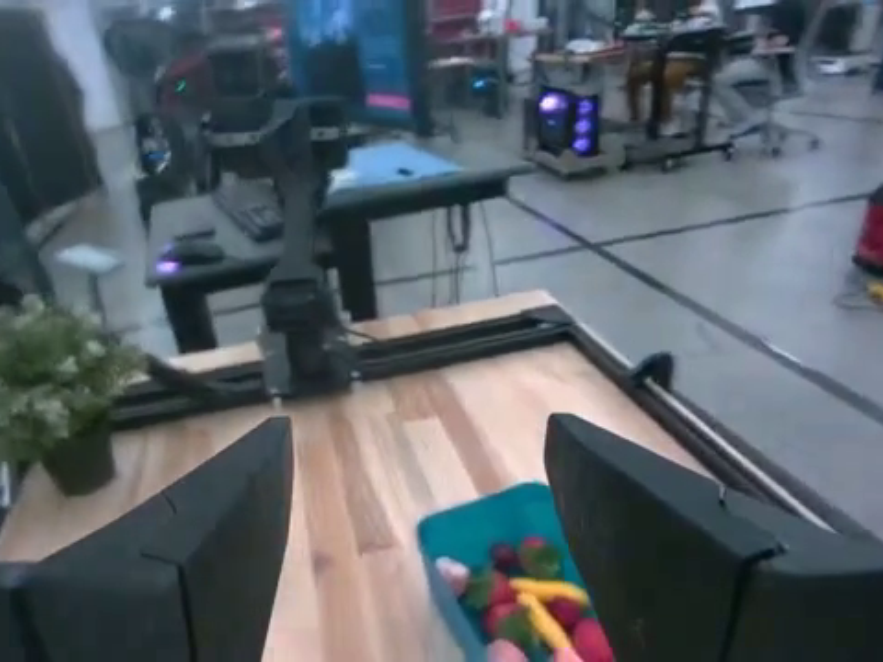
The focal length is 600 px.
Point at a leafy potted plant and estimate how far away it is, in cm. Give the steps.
Pixel: (50, 368)
Endpoints: (18, 463), (72, 310)
Apparent size = sqrt((72 - 18)^2 + (463 - 310)^2) = 162 px
Actual size ≈ 15.8 cm
Distance from the camera = focal length * actual size / apparent size = 600 * 15.8 / 162 = 58.5 cm
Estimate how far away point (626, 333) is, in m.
2.61
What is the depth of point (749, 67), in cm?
467.2
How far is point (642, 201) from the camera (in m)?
4.08
